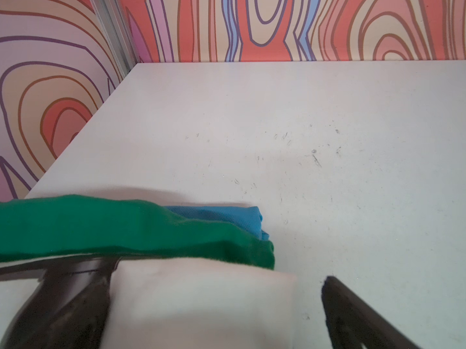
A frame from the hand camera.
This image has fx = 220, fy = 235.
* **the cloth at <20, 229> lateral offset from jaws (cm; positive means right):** -12.5
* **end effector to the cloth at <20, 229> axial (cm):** 4.9
